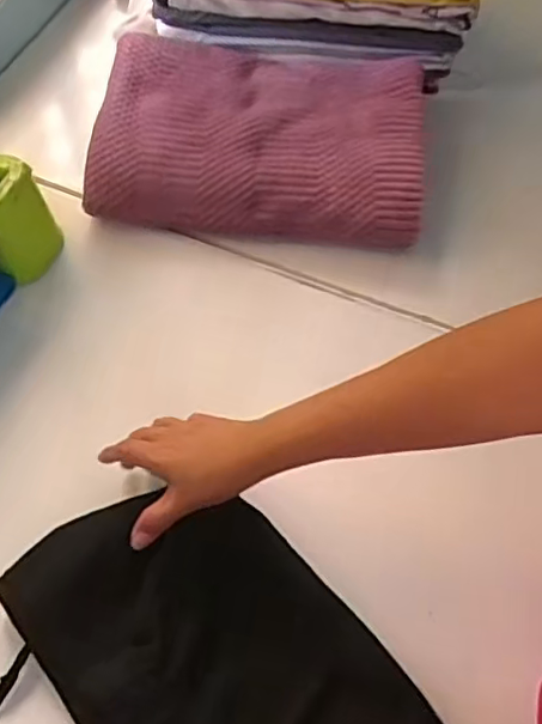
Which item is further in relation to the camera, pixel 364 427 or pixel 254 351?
pixel 254 351

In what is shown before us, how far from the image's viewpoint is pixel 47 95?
1.109 m

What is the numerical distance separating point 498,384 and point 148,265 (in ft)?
1.318

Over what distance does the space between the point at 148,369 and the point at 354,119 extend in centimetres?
33.1

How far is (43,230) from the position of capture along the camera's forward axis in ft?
2.150

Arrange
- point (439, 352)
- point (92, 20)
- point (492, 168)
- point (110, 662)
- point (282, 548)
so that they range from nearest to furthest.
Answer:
point (439, 352) → point (110, 662) → point (282, 548) → point (492, 168) → point (92, 20)

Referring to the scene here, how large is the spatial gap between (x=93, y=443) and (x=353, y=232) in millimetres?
339

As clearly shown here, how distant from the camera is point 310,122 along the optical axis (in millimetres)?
708

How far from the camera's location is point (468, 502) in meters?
0.580

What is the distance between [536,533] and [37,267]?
0.500 m

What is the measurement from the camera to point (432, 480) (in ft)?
1.903

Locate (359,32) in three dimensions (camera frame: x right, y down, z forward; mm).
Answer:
(93, -350, 735)

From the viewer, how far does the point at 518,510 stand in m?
0.576

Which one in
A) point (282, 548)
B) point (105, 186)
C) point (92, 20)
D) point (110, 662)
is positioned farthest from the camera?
point (92, 20)

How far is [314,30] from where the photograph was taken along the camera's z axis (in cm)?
73.4

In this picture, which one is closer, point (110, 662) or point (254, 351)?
point (110, 662)

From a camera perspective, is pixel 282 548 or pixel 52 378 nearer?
pixel 282 548

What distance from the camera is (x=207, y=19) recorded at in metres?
0.732

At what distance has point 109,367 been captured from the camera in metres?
0.708

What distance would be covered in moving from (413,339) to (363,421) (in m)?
0.249

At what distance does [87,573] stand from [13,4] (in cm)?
83.7

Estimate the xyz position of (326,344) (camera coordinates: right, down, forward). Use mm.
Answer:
(52, -19, 688)

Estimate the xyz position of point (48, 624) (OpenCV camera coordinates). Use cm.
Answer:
(-15.9, 18.5, 49.8)
